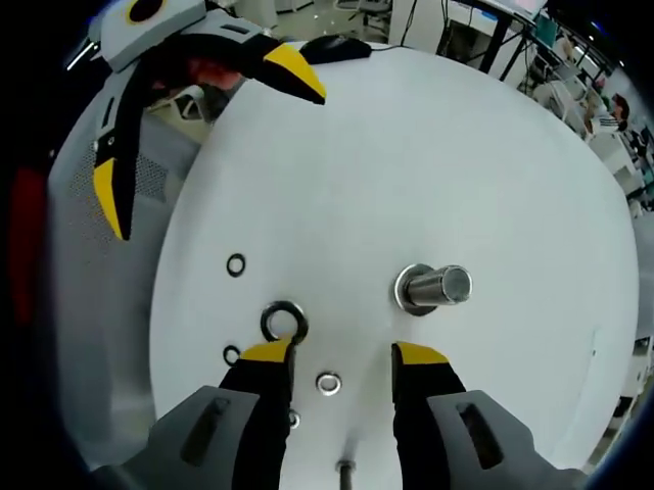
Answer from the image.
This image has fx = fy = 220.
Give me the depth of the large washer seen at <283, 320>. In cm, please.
15.2 centimetres
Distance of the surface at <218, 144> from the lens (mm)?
198 millimetres
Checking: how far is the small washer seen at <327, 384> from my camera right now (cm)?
13.8 centimetres
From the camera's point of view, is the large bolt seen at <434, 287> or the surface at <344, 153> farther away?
the surface at <344, 153>
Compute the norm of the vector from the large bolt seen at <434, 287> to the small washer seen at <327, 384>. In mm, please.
106 millimetres
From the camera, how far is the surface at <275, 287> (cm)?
15.8 centimetres
